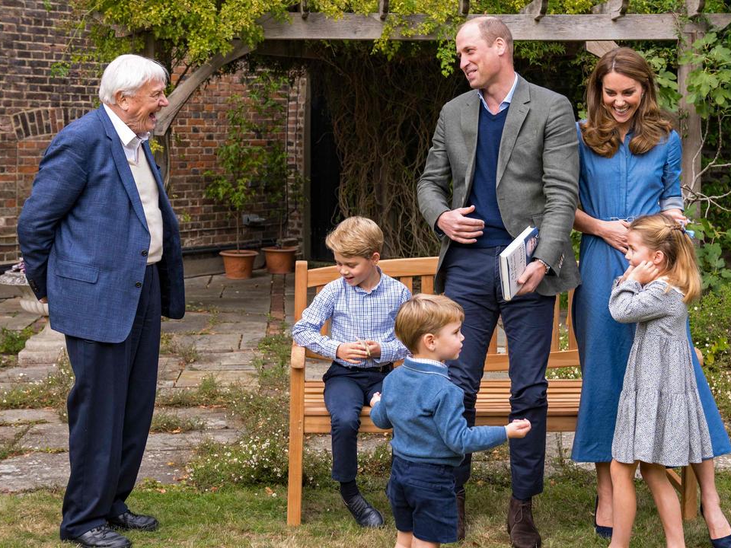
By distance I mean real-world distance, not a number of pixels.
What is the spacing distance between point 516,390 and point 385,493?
95 centimetres

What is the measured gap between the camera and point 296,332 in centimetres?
401

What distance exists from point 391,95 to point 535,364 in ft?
23.1

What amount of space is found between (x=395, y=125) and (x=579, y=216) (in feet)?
22.6

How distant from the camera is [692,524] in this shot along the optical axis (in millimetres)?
3912

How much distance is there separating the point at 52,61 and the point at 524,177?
24.6ft

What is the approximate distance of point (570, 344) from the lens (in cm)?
444

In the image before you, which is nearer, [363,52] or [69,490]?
[69,490]

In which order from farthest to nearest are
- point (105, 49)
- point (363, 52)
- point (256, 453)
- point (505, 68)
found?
point (363, 52)
point (105, 49)
point (256, 453)
point (505, 68)

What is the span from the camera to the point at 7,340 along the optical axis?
7439mm

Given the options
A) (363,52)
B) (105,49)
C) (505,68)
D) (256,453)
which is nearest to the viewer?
(505,68)

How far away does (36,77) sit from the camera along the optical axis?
994 centimetres

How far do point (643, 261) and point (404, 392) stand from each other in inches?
38.1

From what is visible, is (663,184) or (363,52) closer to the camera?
(663,184)

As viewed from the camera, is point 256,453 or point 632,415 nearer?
point 632,415

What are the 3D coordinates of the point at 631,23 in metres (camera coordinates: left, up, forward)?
(-1.92, 1.81, 7.16)

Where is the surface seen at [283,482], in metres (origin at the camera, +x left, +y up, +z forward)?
(0.36, -0.93, 4.49)

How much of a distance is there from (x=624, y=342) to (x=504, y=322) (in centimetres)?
44

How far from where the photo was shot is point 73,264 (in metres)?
3.59

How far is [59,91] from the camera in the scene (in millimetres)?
10134

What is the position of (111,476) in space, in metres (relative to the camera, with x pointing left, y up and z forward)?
(0.93, -0.74, 3.71)

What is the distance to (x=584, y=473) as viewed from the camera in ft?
15.0

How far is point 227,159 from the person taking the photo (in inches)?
444
